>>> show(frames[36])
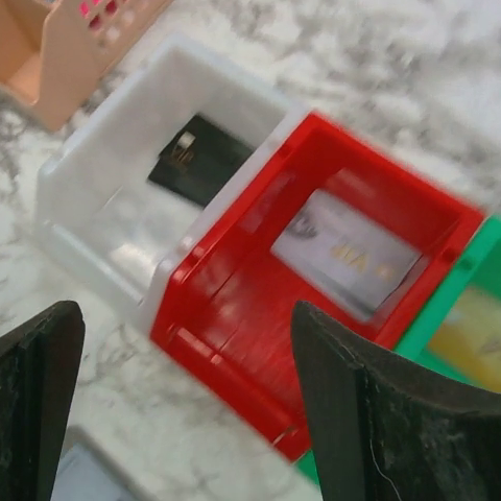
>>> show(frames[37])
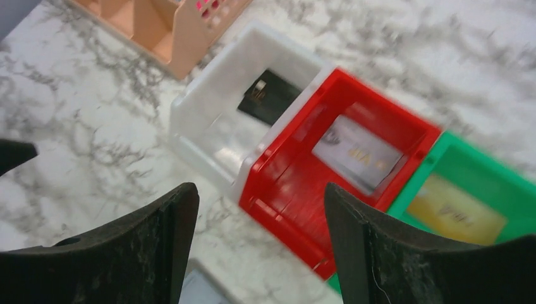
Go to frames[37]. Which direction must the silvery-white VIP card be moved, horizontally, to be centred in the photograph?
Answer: left
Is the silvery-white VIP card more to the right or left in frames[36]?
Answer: right
